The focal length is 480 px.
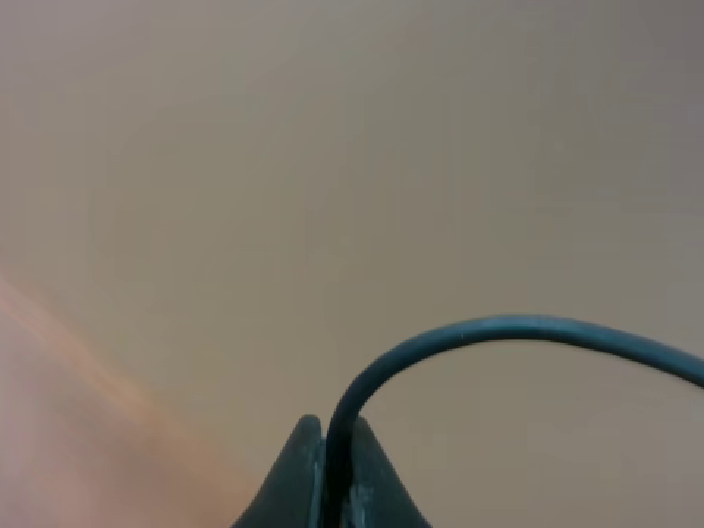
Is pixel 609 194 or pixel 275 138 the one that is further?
pixel 275 138

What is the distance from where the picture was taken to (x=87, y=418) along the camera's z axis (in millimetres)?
551

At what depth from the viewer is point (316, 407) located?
20.48 inches

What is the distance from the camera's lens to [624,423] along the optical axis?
1.411ft

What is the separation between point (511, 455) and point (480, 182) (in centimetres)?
26.6

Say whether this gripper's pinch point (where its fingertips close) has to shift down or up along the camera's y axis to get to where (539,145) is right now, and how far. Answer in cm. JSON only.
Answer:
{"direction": "up", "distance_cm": 12.6}

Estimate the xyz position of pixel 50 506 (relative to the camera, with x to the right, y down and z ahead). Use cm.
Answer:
(-30.1, 24.3, 46.1)

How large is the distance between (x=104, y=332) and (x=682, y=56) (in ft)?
2.066

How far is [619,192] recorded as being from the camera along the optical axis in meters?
0.366

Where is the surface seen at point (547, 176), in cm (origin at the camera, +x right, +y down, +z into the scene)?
(15.5, -6.9, 38.3)

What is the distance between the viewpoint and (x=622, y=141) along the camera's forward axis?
0.354 meters

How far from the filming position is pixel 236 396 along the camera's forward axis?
0.552 meters

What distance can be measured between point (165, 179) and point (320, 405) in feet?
0.952

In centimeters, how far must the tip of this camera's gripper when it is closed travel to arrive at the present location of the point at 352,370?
40.3

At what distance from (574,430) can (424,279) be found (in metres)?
0.196

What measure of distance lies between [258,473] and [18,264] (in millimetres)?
400

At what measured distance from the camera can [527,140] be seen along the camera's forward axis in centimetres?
37.7

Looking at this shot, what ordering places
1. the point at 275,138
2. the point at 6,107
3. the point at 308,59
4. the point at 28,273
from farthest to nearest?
the point at 28,273
the point at 6,107
the point at 275,138
the point at 308,59

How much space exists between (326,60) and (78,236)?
356 mm

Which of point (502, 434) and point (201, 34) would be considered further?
point (502, 434)

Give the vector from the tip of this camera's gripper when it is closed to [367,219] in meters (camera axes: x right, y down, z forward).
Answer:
(0.017, -0.075, 0.339)

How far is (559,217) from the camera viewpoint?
0.391 metres

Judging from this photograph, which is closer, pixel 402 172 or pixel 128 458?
pixel 402 172

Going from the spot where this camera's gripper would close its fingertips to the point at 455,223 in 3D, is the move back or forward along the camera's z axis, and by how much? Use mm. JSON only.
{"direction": "forward", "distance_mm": 319}

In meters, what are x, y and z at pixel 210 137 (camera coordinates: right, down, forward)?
(-0.136, -0.122, 0.452)

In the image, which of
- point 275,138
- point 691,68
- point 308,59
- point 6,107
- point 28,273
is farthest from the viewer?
point 28,273

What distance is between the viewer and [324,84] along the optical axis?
1.337 ft
